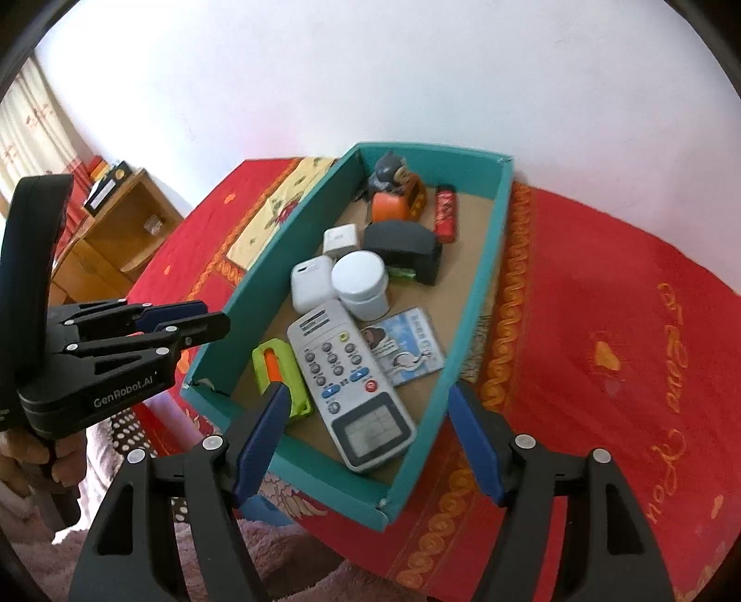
<question>Say which is nearer to the lens: the white remote control at [369, 423] or the teal box at [371, 502]. Tell me briefly.</question>
<answer>the teal box</answer>
<question>How wide should I open the fingers to get around the white remote control at [369, 423]? Tell me briefly.</question>
<answer>Approximately 5.8 centimeters.</answer>
